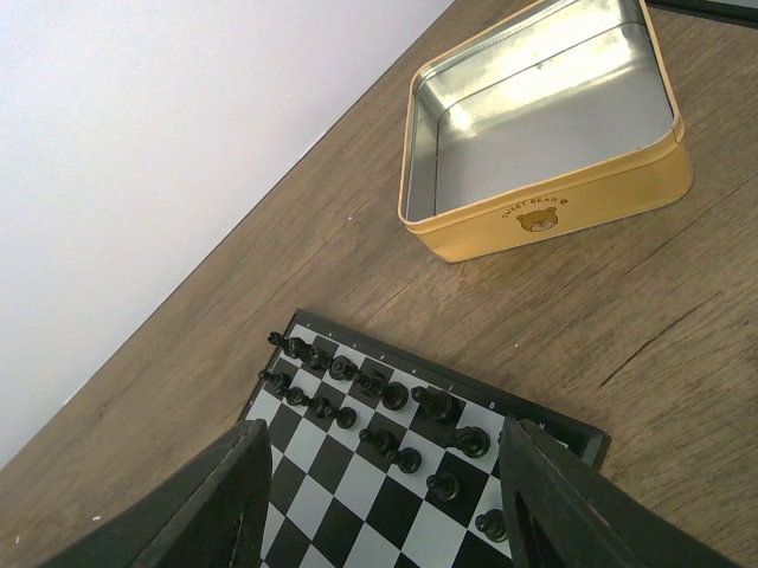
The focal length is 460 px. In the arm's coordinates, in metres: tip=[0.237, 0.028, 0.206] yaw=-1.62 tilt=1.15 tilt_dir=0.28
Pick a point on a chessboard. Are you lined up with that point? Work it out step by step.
Chessboard: at (353, 502)
Spot straight below the gripper: (618, 537)
Offset right in the picture ≈ -0.151 m
Offset up in the picture ≈ 0.027 m
Picture right, in the arm's axes = (cos(yaw), sin(yaw)) = (cos(-1.62), sin(-1.62)) = (-0.049, -0.999)
Picture up, in the arm's axes = (-sin(yaw), cos(yaw)) = (0.999, -0.049)
Move = offset right × picture right + offset up × picture up = -0.151 × (-0.049, -0.999) + 0.027 × (0.999, -0.049) = (0.034, 0.150) m
New position = tip + move = (0.237, 0.028) + (0.034, 0.150) = (0.271, 0.178) m
Length of the move = √(0.034² + 0.150²) = 0.154 m
Lined up (within 0.02 m)? 0.154 ≥ 0.02, so no
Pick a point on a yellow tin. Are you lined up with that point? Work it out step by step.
Yellow tin: at (546, 127)
Spot straight below the gripper: (618, 537)
Offset right in the picture ≈ 0.024 m, ignoring height (the point only appears left of the landing spot because of the viewpoint)
Offset up in the picture ≈ 0.297 m
Picture right, in the arm's axes = (cos(yaw), sin(yaw)) = (cos(-1.62), sin(-1.62)) = (-0.049, -0.999)
Picture up, in the arm's axes = (-sin(yaw), cos(yaw)) = (0.999, -0.049)
Move = offset right × picture right + offset up × picture up = 0.024 × (-0.049, -0.999) + 0.297 × (0.999, -0.049) = (0.296, -0.039) m
New position = tip + move = (0.237, 0.028) + (0.296, -0.039) = (0.533, -0.011) m
Length of the move = √(0.296² + (-0.039)²) = 0.299 m
Lined up (within 0.02 m)? 0.299 ≥ 0.02, so no
